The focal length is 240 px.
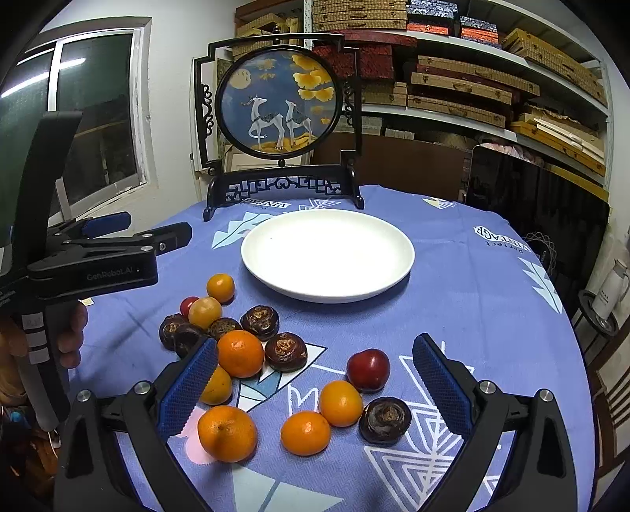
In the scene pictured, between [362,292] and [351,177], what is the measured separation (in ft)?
1.333

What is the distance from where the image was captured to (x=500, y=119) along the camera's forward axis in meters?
0.765

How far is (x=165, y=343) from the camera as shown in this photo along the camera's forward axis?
222 millimetres

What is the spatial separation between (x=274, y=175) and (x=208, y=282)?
0.384m

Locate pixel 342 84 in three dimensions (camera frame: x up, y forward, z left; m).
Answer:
(0.443, 0.461, -0.062)

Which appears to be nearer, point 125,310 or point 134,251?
point 134,251

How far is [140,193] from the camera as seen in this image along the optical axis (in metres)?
1.063

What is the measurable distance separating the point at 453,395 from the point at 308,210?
16.68 inches

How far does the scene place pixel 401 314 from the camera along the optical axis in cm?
27.6

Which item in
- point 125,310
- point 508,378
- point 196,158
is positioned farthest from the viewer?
point 196,158

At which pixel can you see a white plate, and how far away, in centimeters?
(328, 254), 38.0 centimeters

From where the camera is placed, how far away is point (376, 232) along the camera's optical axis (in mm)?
418

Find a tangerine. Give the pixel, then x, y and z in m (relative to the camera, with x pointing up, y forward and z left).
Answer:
[240, 353], at (-0.073, 0.192, 0.065)

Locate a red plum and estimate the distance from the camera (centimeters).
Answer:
(368, 370), 18.3 centimeters

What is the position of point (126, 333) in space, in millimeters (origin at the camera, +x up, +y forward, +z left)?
(-86, 235, 249)

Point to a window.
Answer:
(99, 118)

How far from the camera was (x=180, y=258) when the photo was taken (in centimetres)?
38.7

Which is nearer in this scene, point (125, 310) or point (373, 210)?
point (125, 310)

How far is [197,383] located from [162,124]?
1.529 m

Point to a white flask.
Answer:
(610, 290)

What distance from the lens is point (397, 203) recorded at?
60.1 centimetres

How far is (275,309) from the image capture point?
28.7cm
